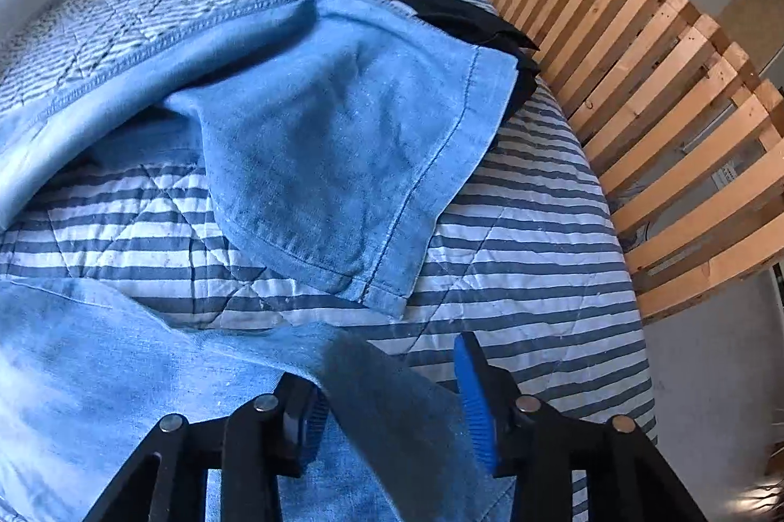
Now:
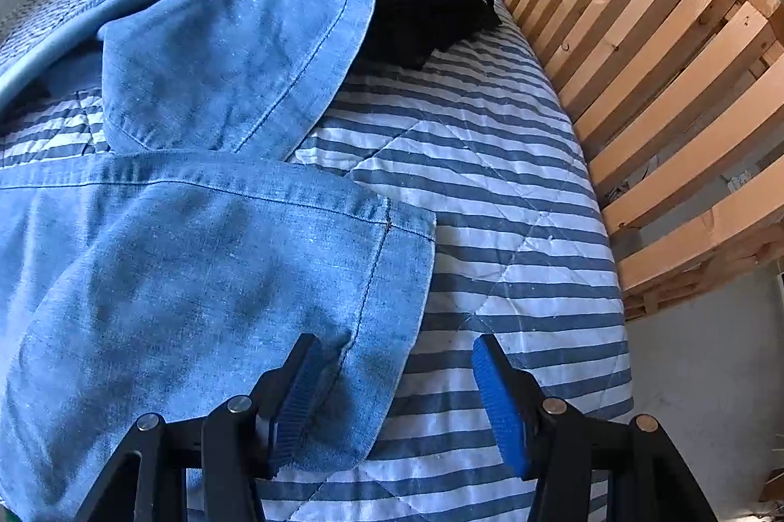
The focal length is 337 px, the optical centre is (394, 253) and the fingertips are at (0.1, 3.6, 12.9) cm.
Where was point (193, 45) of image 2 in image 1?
[311, 141]
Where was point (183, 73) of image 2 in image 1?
[309, 174]
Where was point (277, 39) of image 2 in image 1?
[398, 142]
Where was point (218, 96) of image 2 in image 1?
[349, 199]
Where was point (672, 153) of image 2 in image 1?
[682, 215]
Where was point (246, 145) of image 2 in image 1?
[389, 249]
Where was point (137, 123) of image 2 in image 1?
[275, 229]
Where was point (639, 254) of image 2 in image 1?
[652, 291]
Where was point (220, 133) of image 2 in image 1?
[360, 236]
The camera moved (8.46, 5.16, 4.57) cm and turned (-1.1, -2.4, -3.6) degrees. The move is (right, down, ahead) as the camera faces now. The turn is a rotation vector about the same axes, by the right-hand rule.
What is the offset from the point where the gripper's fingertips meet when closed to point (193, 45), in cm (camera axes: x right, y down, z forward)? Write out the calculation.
Same point in image 1: (311, 141)
Lens distortion: too large to triangulate
Depth: about 14.2 cm
Right of the camera: about -11.8 cm
Down from the camera: about -12.2 cm
From the fingertips = (right, down, depth) - fingertips = (-11.8, -12.2, 14.2) - (0.1, 3.6, 12.9) = (-11.9, -15.8, 1.3) cm
Would the fingertips close on that exact spot? no
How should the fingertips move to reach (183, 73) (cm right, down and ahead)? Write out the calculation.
Same point in image 1: (309, 174)
Lens distortion: too large to triangulate
Depth: about 14.5 cm
Right of the camera: about -12.2 cm
Down from the camera: about -10.4 cm
From the fingertips = (right, down, depth) - fingertips = (-12.2, -10.4, 14.5) - (0.1, 3.6, 12.9) = (-12.3, -14.0, 1.6) cm
Would the fingertips close on that exact spot? no
